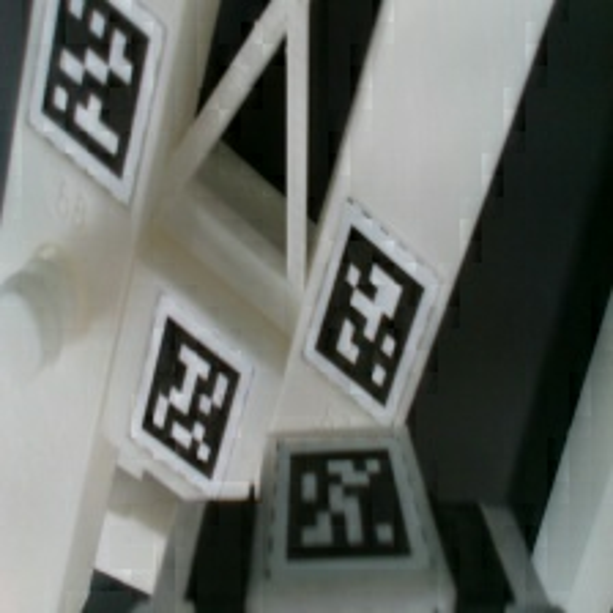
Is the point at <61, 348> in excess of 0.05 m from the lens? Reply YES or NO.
YES

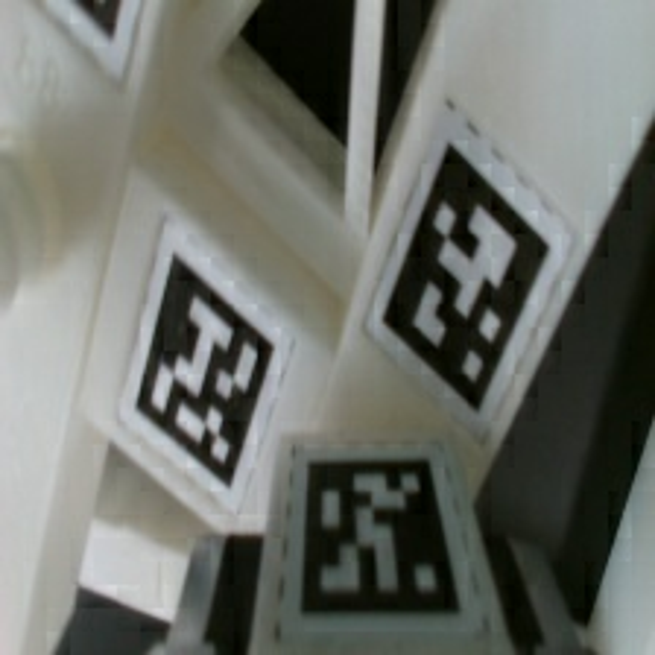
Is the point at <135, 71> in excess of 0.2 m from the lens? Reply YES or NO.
NO

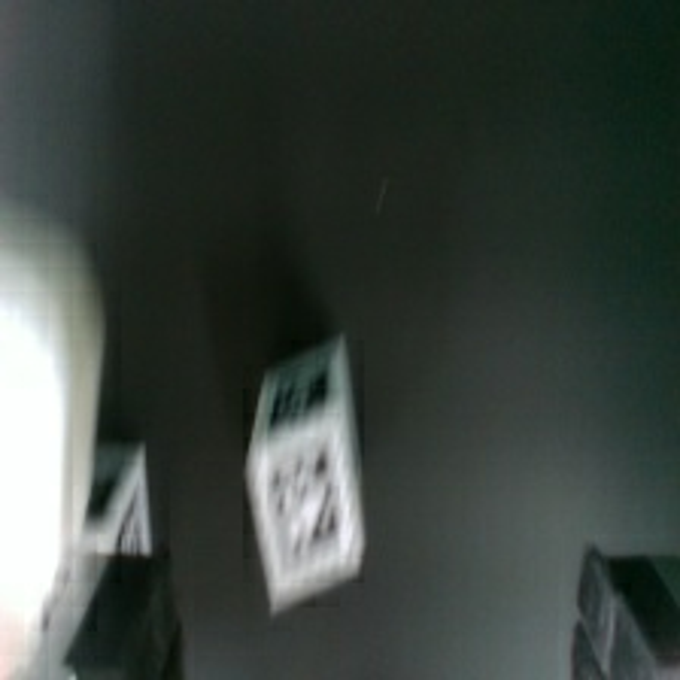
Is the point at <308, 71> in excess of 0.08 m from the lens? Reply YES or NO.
YES

